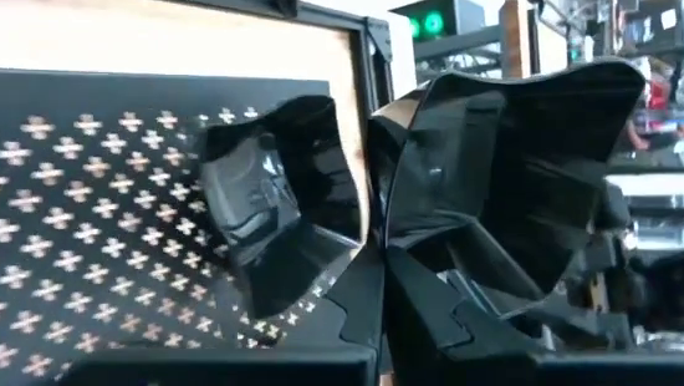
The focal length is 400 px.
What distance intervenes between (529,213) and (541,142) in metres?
0.03

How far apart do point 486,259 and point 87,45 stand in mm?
299

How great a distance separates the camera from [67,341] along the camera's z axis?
276 millimetres

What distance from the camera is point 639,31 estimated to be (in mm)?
3786

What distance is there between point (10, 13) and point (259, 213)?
0.21 meters

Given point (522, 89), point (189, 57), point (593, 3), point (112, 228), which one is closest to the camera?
point (522, 89)

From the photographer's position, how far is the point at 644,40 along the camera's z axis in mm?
3761

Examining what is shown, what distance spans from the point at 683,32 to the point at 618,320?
15.435 ft

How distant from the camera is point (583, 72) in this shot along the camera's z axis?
0.399 feet

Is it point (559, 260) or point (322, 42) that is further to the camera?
point (322, 42)

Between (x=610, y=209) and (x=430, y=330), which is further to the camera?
(x=610, y=209)

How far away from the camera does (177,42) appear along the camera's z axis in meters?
0.34

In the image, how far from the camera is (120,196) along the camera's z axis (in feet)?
1.00

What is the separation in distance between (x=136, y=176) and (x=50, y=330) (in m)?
0.12

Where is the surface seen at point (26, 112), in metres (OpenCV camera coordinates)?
(-0.201, -0.051, 0.259)

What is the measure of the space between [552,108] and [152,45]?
1.002ft

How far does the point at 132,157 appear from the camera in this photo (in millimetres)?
311

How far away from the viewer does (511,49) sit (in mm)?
1410

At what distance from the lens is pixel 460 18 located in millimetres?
1811

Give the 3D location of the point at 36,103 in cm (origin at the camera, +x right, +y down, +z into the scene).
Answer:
(-19.8, -5.8, 26.3)

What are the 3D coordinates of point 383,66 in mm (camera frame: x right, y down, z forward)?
(59, -178, 569)

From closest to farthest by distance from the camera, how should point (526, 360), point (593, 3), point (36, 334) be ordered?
point (526, 360), point (36, 334), point (593, 3)

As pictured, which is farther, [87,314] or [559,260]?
[87,314]
